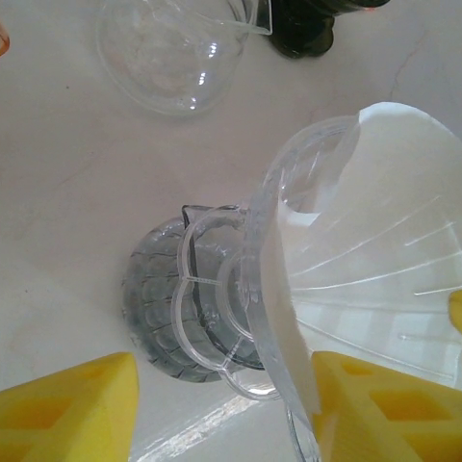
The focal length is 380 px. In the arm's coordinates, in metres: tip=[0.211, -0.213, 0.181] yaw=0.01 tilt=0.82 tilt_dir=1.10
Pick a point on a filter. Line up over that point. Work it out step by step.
Filter: pixel (398, 193)
Where the gripper would land: (108, 347)
Gap right in the picture ≈ 0.075 m
Gap up in the picture ≈ 0.058 m
Picture right, in the arm's axes = (cos(yaw), sin(yaw)) = (cos(0.01), sin(0.01)) = (1.000, 0.010)
Picture up, in the arm's axes = (-sin(yaw), cos(yaw)) = (-0.010, 1.000)
Move = gap right * picture right + gap up * picture up = 0.075 * (1.000, 0.010) + 0.058 * (-0.010, 1.000) = (0.074, 0.059) m
Goal = tip + move = (0.211, -0.213) + (0.074, 0.059) = (0.285, -0.154) m
Distance to move = sqrt(0.074^2 + 0.059^2) = 0.095 m
Lined up already (within 0.02 m)? 0.095 >= 0.02, so no
